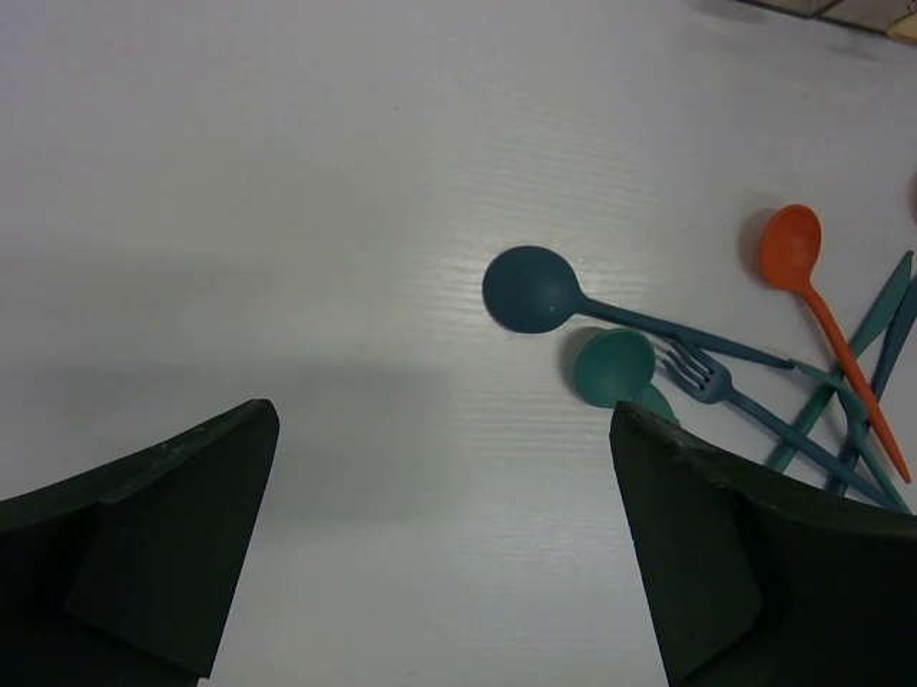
If a cloth were dragged sideways across the view toward the right, which would be the final one it met, the dark blue spoon at (533, 292) or the teal spoon at (883, 308)?
the teal spoon
If the orange spoon at (791, 242) and the dark blue spoon at (533, 292) are sorted by x with reverse=False, which ends up last, the dark blue spoon at (533, 292) or the orange spoon at (791, 242)?
the orange spoon
Which half of the photo would a careless crop have to discard to lose the teal spoon at (883, 308), right or left?
right
